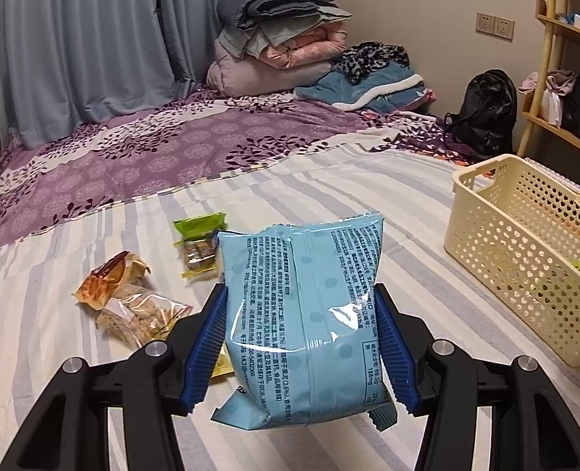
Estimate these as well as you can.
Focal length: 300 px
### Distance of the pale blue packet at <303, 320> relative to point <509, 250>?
10.9 inches

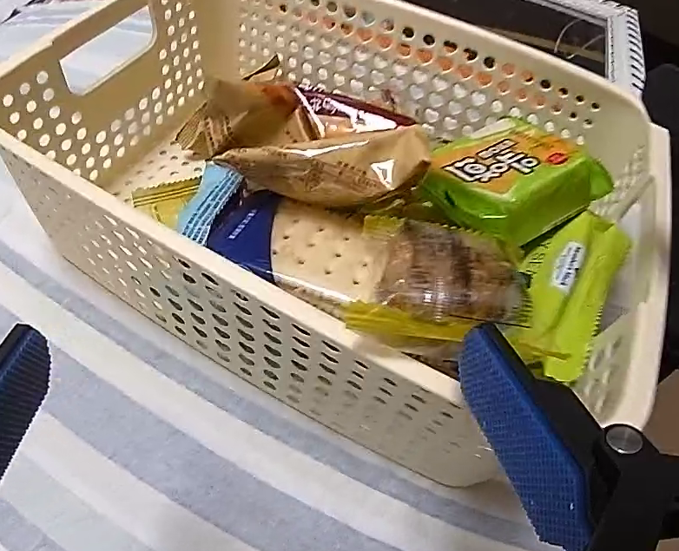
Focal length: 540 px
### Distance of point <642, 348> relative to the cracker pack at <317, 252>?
4.5 inches

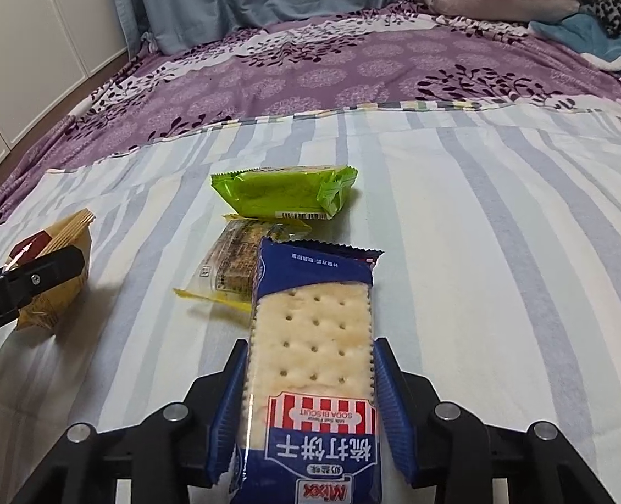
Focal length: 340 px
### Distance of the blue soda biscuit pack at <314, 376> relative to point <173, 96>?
31.6 inches

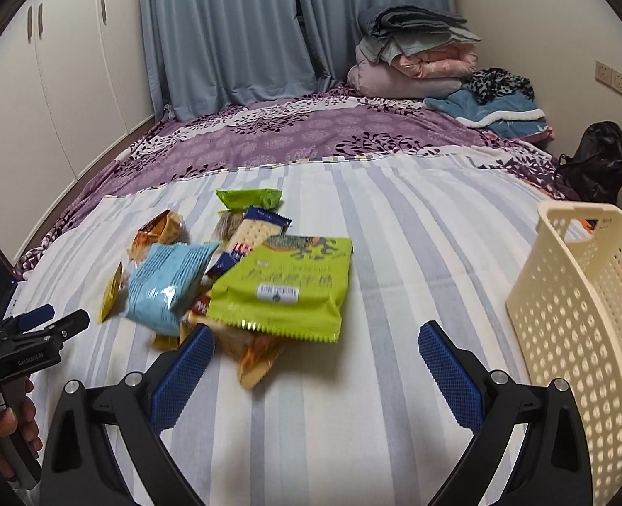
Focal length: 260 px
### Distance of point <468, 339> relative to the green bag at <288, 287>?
6.2 inches

